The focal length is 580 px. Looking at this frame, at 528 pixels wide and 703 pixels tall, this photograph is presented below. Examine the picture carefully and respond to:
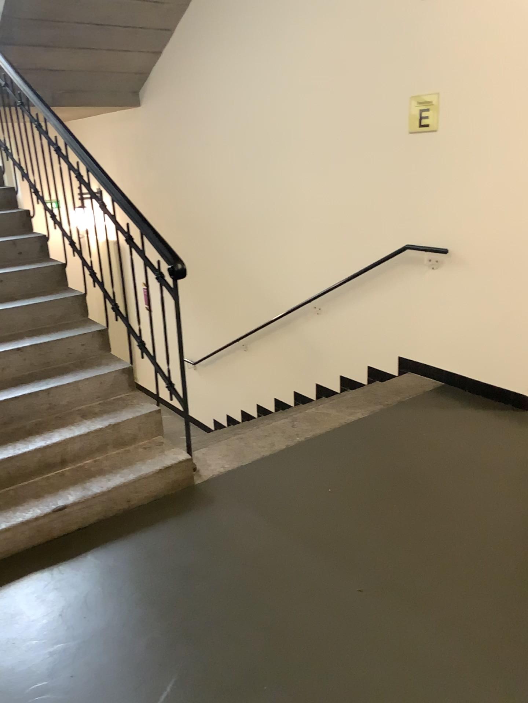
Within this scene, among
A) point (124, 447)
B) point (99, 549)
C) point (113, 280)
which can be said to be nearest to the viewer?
point (99, 549)

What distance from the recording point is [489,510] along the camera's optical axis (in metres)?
2.49

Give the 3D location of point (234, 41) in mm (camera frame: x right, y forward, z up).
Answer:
(-245, 4914, 2551)

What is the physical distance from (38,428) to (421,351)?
8.27ft

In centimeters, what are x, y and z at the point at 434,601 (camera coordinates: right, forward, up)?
(59, 201, -89)

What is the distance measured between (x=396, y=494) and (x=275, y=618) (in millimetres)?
921

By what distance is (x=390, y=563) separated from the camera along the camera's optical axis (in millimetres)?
2215

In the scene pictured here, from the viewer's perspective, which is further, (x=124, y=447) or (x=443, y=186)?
(x=443, y=186)

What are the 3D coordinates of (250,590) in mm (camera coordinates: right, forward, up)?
(-45, 2100, -889)

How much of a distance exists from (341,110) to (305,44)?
2.02 ft

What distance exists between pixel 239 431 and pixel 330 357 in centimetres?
163

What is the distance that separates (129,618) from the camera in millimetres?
1990

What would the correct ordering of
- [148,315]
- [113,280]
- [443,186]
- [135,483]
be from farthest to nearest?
1. [443,186]
2. [113,280]
3. [148,315]
4. [135,483]

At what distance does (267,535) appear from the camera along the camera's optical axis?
2.41 m

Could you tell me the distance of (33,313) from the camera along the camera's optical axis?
3393mm

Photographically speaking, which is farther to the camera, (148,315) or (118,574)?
(148,315)

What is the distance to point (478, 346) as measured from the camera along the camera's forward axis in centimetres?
361

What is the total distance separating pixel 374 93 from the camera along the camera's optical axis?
3848mm

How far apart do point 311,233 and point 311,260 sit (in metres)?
0.22

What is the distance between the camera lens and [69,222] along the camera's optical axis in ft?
12.4

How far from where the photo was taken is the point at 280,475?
287 cm

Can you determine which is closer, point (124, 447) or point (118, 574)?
point (118, 574)

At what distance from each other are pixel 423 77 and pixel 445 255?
1.08 metres
